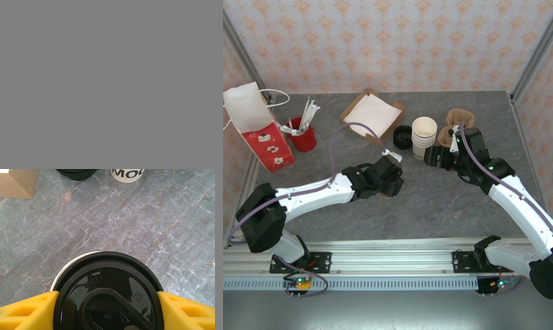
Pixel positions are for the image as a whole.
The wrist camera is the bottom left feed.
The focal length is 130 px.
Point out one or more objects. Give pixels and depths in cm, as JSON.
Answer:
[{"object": "takeout coffee", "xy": [107, 286], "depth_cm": 8.8}]

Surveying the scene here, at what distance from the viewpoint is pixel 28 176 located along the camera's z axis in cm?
21.6

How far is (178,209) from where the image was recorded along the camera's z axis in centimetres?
21.7

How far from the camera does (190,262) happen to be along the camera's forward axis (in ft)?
0.653

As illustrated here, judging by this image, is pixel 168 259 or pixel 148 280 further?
pixel 168 259

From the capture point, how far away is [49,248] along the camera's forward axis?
0.696ft

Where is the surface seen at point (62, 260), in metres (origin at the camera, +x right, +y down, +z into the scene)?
(-0.068, 0.017, 0.207)

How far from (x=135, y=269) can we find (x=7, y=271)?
21.2 centimetres

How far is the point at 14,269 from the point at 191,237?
284 millimetres

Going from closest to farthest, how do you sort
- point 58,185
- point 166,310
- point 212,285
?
point 166,310, point 212,285, point 58,185

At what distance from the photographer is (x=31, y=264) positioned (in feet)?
0.683

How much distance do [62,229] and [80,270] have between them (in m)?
0.149

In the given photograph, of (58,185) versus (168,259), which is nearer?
(168,259)

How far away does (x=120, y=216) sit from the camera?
21.9 cm

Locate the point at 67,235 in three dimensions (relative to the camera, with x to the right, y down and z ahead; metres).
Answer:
(-0.063, -0.024, 0.216)

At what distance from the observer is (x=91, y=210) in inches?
8.78

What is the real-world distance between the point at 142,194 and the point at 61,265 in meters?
0.180

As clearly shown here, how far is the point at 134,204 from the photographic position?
0.222m
